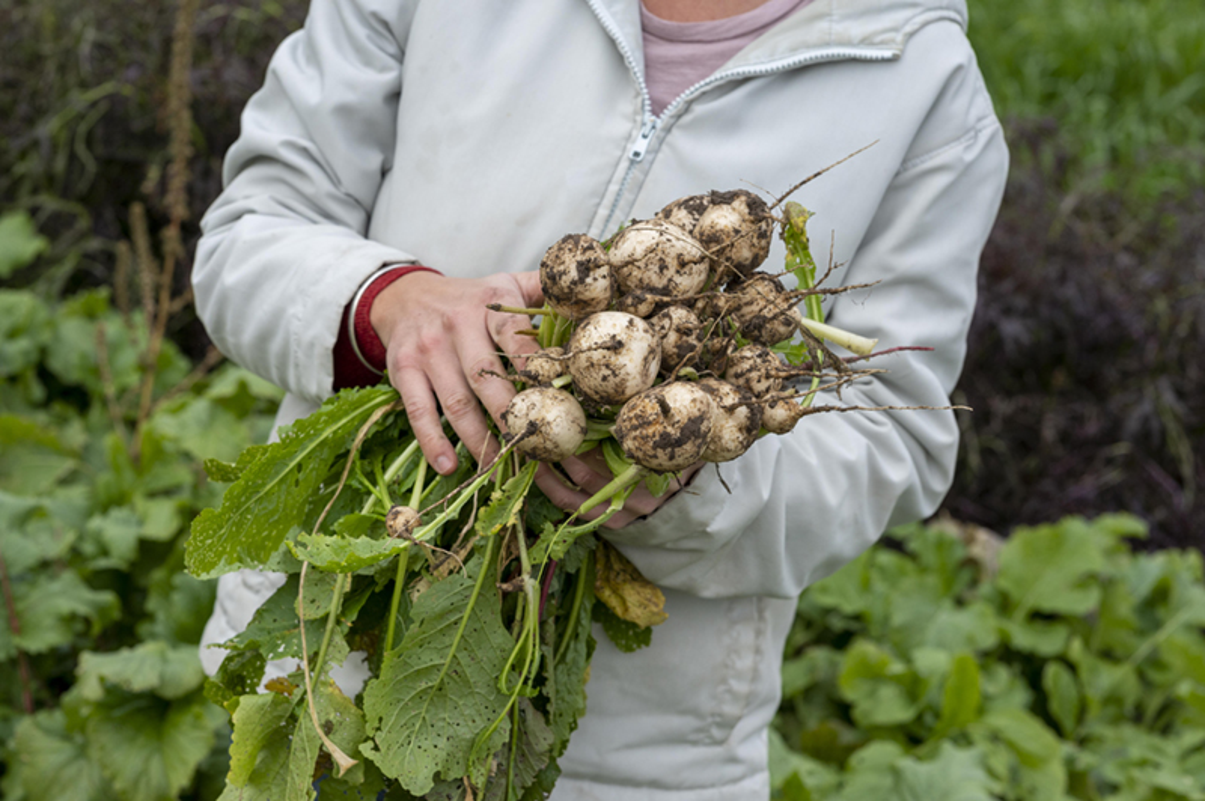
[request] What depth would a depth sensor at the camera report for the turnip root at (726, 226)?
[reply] 82.0 cm
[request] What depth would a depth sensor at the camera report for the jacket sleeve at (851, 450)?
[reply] 95.5 cm
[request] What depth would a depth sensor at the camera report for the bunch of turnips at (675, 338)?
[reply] 80.9 cm
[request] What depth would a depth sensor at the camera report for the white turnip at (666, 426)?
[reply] 76.0 cm
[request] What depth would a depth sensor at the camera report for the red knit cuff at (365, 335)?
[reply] 90.9 cm
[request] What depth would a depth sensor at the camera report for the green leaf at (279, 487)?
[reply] 86.8 cm
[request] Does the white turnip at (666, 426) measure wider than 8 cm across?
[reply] no
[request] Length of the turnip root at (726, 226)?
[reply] 6.3 cm
